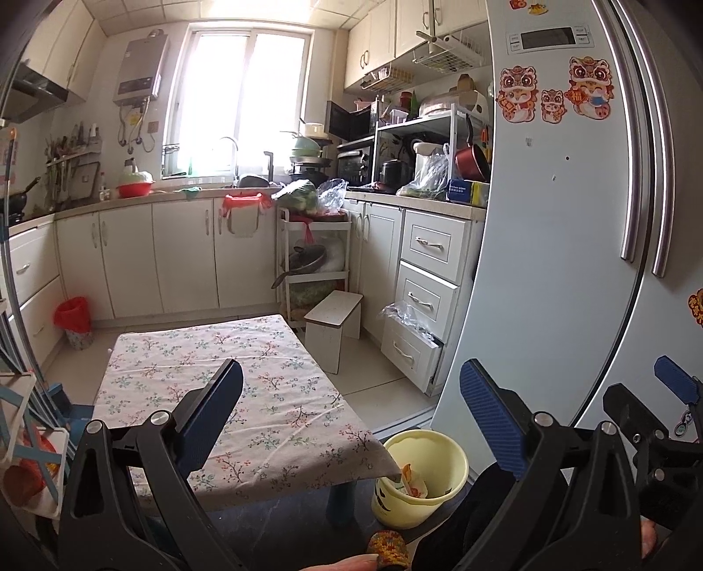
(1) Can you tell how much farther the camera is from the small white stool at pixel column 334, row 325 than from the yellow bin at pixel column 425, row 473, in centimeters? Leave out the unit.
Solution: 50.9
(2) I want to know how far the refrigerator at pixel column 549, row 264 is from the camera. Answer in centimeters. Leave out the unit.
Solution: 42.1
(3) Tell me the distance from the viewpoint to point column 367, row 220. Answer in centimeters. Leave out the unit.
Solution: 131.9
